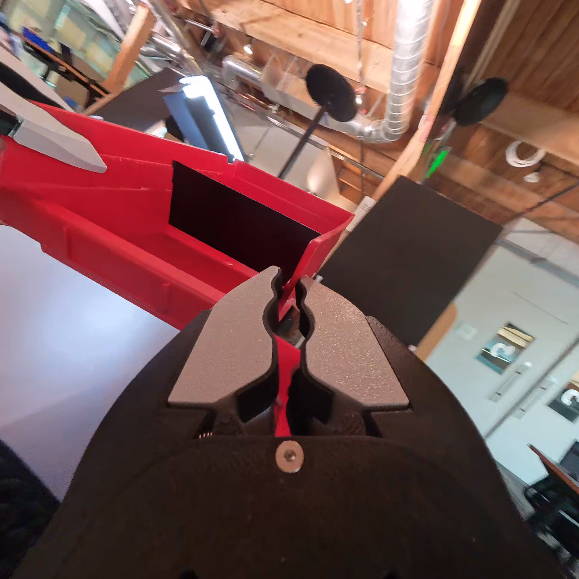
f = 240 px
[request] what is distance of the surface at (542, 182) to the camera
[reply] Its depth is about 313.6 centimeters.
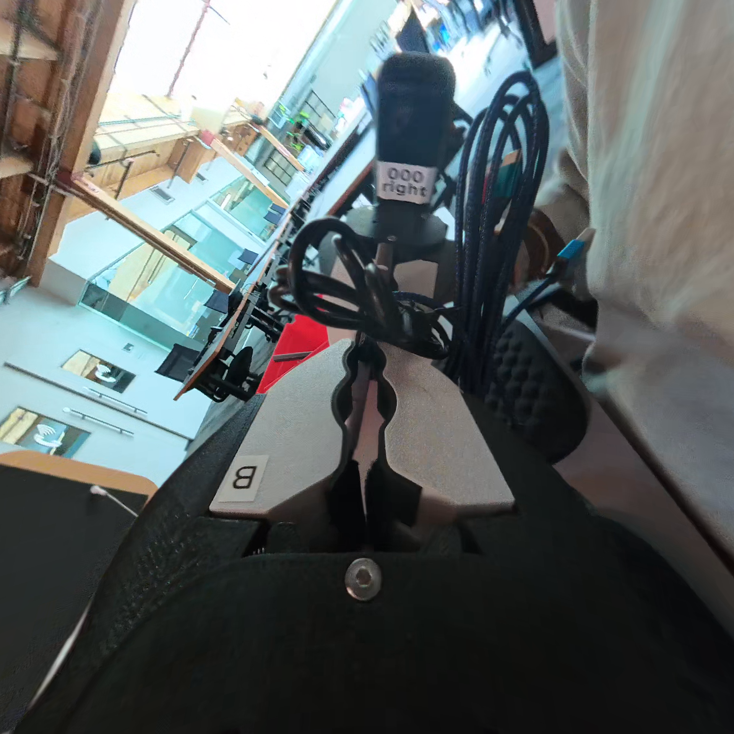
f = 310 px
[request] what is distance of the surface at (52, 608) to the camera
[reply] Its depth is about 37.3 centimeters.
